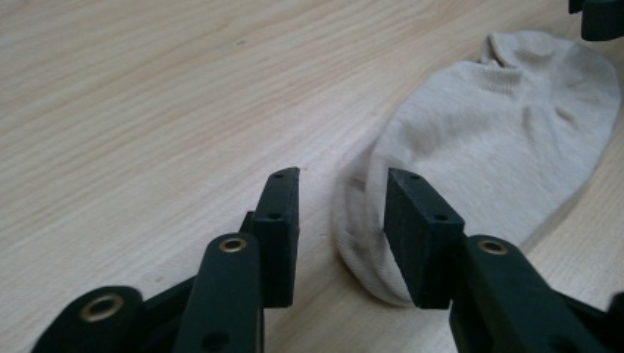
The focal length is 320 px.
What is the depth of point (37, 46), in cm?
18.8
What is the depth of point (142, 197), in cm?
14.2
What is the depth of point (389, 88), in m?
0.186
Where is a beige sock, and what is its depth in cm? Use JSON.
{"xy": [499, 131], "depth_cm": 15.0}
